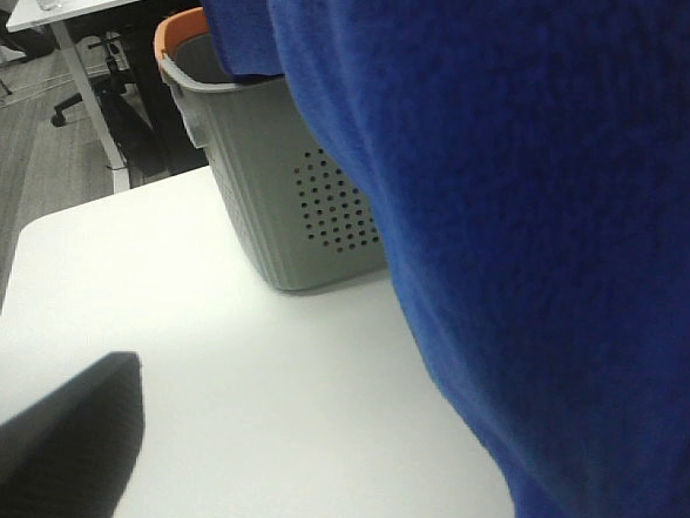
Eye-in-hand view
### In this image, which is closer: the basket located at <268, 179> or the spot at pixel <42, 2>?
The basket located at <268, 179>.

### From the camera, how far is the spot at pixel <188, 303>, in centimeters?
46.5 cm.

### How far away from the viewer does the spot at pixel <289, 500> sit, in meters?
0.325 m.

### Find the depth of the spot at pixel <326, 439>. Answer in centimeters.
34.9 cm.

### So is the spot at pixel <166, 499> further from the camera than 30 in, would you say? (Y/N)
N.

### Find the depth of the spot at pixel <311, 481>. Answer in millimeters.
331 mm.

